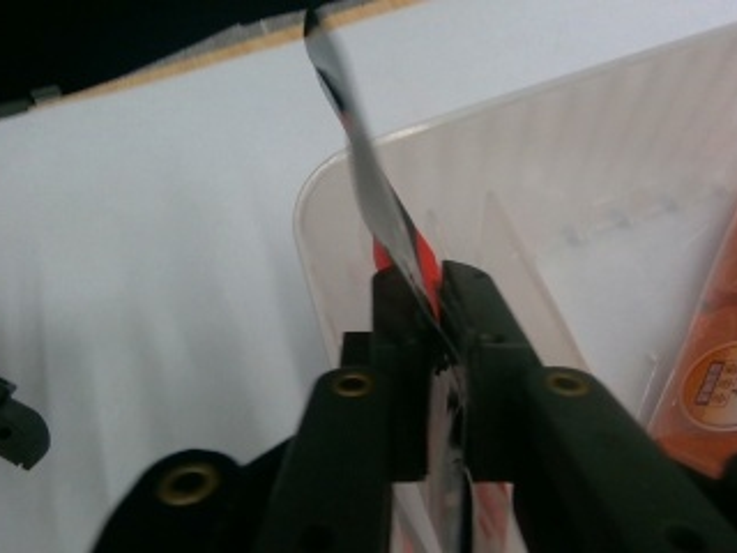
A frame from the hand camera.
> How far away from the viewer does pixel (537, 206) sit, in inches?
7.9
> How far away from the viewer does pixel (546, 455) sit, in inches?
2.4
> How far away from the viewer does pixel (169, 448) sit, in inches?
8.2
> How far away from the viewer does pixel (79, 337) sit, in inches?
9.3
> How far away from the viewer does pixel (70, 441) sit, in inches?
8.5
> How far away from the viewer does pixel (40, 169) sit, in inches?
11.4
